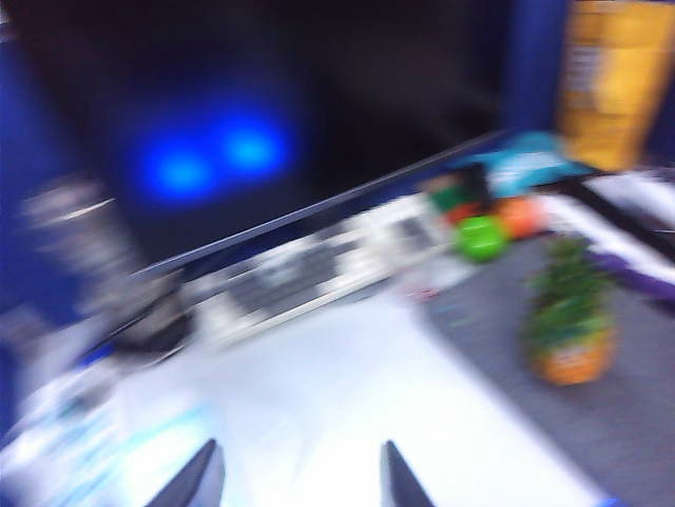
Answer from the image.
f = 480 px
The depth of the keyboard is 792 mm.
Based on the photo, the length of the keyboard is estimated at 442 mm.
